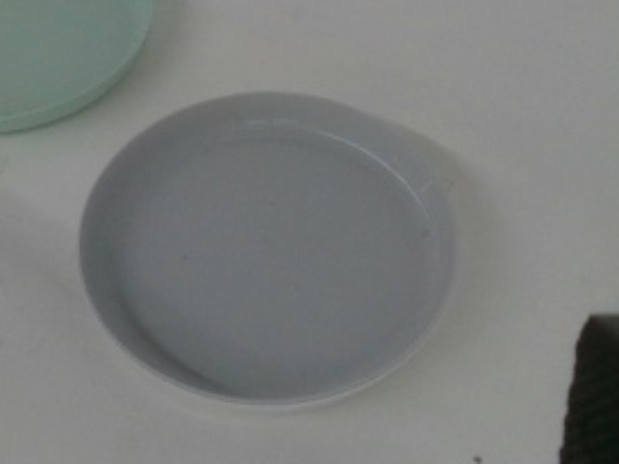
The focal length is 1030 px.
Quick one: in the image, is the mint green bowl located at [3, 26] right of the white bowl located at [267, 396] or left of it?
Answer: left
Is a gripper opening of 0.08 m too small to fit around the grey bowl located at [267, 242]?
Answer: yes
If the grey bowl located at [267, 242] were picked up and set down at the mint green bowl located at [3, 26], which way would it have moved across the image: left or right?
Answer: left
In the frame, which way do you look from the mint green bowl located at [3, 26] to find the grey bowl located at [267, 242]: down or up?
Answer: down
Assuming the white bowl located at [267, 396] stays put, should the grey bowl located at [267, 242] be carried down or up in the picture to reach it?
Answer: down
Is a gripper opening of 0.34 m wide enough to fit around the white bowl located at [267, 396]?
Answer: yes
